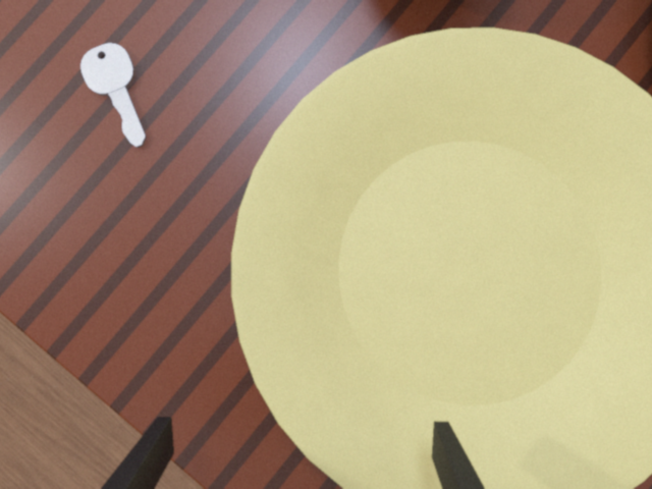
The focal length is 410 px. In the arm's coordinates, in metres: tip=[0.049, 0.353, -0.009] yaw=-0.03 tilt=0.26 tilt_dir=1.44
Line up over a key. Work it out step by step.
Key: at (114, 85)
Spot straight below the gripper: (304, 414)
Offset right in the picture ≈ -0.090 m
Offset up in the picture ≈ 0.144 m
Picture right, in the arm's axes = (cos(yaw), sin(yaw)) = (cos(-0.03), sin(-0.03)) = (1.000, -0.030)
Picture up, in the arm's axes = (-sin(yaw), cos(yaw)) = (0.030, 1.000)
Move = offset right * picture right + offset up * picture up = -0.090 * (1.000, -0.030) + 0.144 * (0.030, 1.000) = (-0.086, 0.147) m
Goal = tip + move = (0.049, 0.353) + (-0.086, 0.147) = (-0.037, 0.500) m
Distance to move = sqrt((-0.086)^2 + 0.147^2) = 0.170 m
Lined up already (within 0.02 m)? 0.170 >= 0.02, so no
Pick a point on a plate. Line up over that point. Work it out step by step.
Plate: at (483, 268)
Spot straight below the gripper: (304, 414)
Offset right in the picture ≈ 0.079 m
Offset up in the picture ≈ 0.060 m
Picture right, in the arm's axes = (cos(yaw), sin(yaw)) = (cos(-0.03), sin(-0.03)) = (1.000, -0.030)
Picture up, in the arm's axes = (-sin(yaw), cos(yaw)) = (0.030, 1.000)
Move = offset right * picture right + offset up * picture up = 0.079 * (1.000, -0.030) + 0.060 * (0.030, 1.000) = (0.081, 0.058) m
Goal = tip + move = (0.049, 0.353) + (0.081, 0.058) = (0.130, 0.411) m
Distance to move = sqrt(0.081^2 + 0.058^2) = 0.100 m
Lined up already (within 0.02 m)? 0.100 >= 0.02, so no
